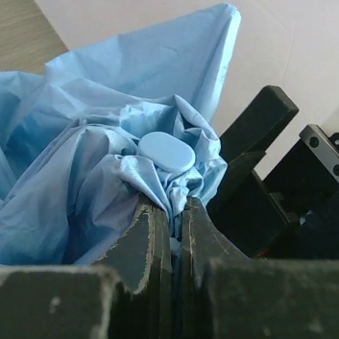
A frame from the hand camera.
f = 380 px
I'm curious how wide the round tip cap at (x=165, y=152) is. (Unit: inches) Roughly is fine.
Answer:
1
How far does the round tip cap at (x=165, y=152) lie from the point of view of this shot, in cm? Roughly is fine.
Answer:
14
